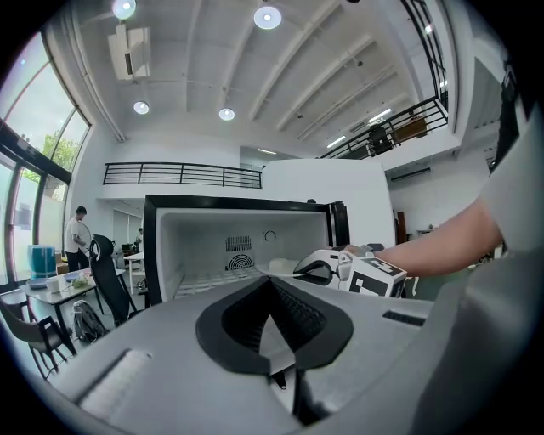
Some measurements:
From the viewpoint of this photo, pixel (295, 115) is 427.2cm away.
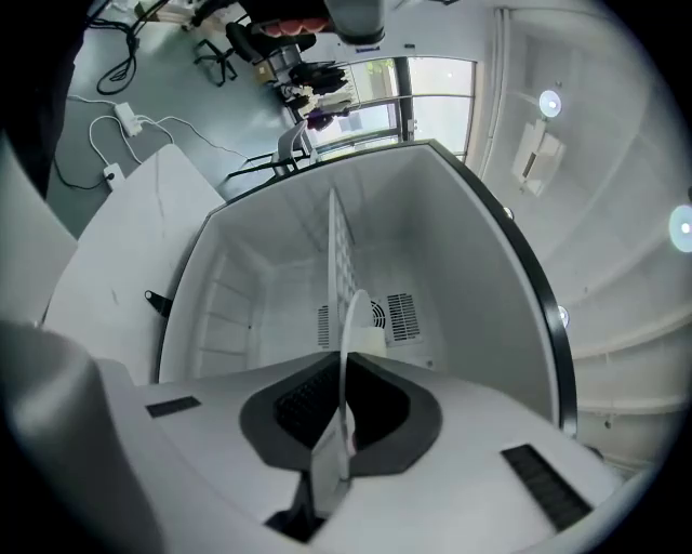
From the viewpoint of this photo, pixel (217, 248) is 27.4cm away.
